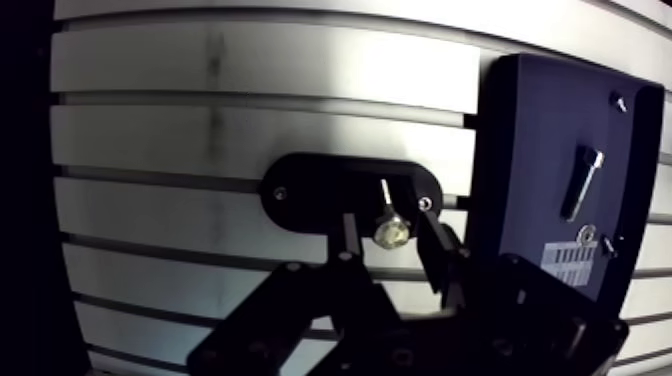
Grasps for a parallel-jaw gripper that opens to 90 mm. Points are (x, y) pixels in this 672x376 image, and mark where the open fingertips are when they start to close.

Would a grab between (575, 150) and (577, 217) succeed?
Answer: No

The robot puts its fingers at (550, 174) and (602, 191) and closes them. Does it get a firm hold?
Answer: Yes

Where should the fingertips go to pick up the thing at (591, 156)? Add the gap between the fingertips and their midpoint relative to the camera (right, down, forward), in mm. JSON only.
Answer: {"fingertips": [[562, 178], [592, 189]], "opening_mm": 29, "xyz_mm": [167, -5, 209]}

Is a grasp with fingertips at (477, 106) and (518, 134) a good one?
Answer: Yes

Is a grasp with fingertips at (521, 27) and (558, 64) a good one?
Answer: No

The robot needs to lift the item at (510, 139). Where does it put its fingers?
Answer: [[474, 105], [522, 141]]

